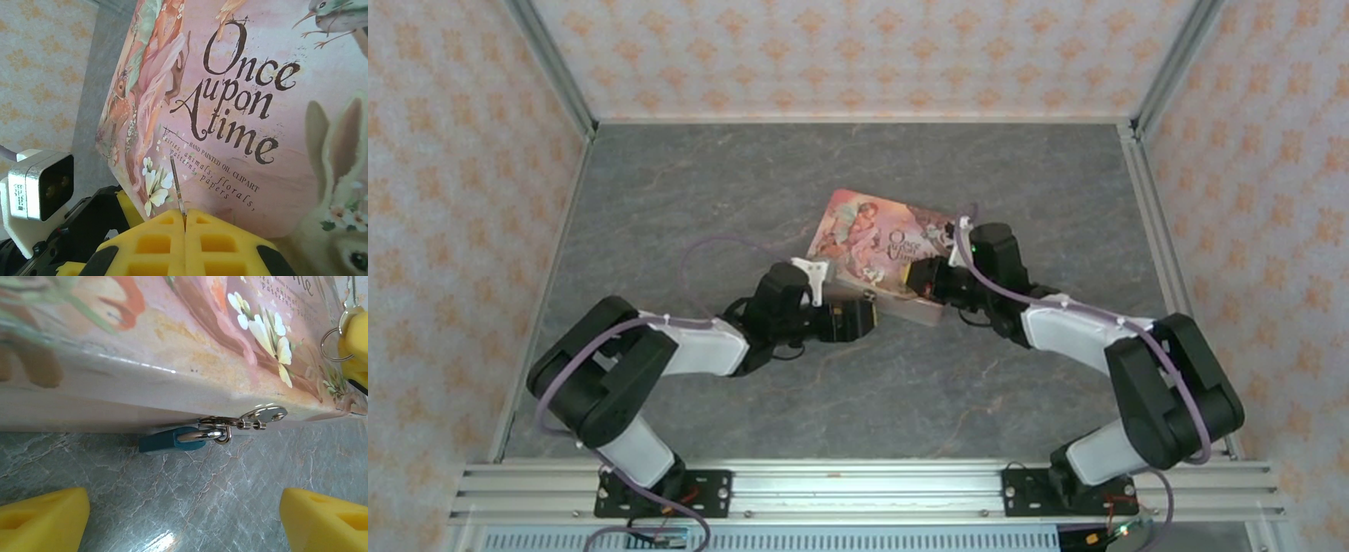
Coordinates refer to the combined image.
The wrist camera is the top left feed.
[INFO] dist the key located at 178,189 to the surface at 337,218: 7.0 centimeters
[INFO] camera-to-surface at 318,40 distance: 7.5 centimeters
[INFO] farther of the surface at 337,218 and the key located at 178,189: The key located at 178,189
